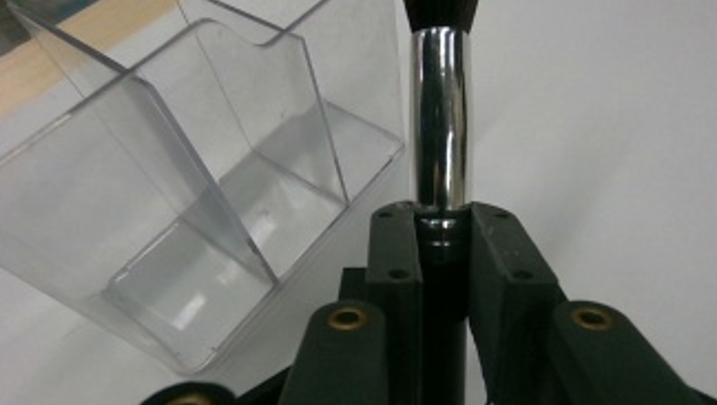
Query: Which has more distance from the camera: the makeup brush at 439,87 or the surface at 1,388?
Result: The surface at 1,388 is further away.
